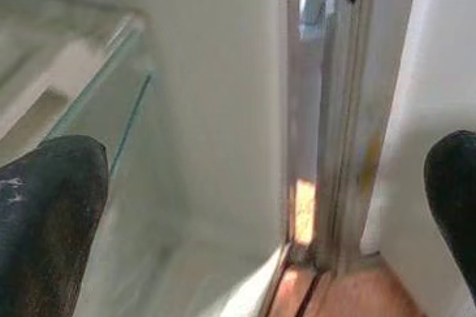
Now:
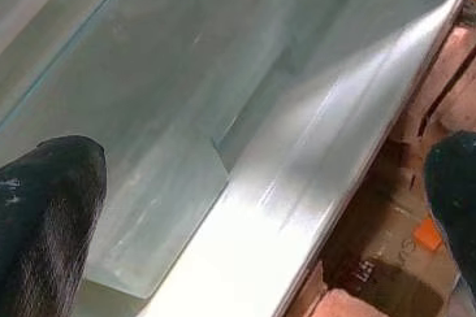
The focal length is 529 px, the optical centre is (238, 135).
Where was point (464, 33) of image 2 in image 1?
[294, 277]
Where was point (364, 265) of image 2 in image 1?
out of view
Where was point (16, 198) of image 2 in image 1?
on the gripper
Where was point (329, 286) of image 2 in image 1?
out of view
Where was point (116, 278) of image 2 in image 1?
out of view
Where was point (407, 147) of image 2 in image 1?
out of view
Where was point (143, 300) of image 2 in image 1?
out of view
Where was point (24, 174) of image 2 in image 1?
on the gripper
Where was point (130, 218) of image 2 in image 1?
out of view
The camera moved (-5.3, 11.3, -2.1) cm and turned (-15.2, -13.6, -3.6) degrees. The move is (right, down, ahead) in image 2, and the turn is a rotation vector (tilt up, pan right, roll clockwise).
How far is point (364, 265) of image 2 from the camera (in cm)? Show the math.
Same point in image 1: out of view, so can't triangulate
Depth by eye ≈ 64.1 cm
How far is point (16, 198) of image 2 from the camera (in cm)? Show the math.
Same point in image 1: it moves with the camera, so can't triangulate
Depth by eye ≈ 7.0 cm
